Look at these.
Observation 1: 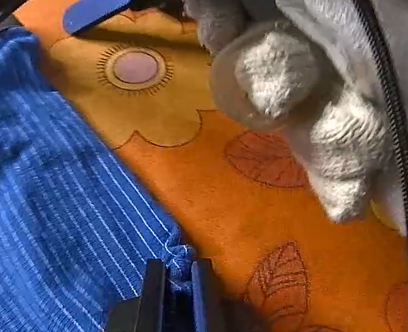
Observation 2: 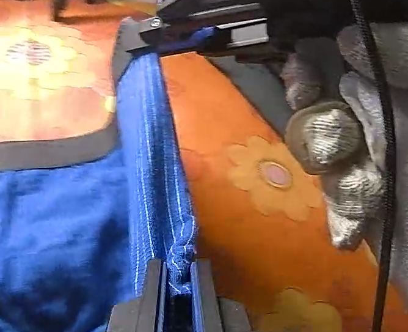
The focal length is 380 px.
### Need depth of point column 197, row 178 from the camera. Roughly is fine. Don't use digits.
Thirty-one centimetres.

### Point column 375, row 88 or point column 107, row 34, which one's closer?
Point column 375, row 88.

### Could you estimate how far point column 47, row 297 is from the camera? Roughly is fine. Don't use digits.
Eighteen centimetres.

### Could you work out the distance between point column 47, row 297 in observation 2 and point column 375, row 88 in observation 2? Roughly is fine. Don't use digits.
Eighteen centimetres.

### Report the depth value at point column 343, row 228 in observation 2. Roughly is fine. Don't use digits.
Fourteen centimetres.

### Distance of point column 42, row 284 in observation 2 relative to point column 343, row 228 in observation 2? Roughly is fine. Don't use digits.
Fifteen centimetres.

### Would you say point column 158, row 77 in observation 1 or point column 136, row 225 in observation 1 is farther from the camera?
Point column 158, row 77 in observation 1.

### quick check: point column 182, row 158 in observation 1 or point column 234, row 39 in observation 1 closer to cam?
Point column 234, row 39 in observation 1.

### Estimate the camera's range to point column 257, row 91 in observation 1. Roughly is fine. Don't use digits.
Nine centimetres.

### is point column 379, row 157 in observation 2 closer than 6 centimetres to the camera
No.

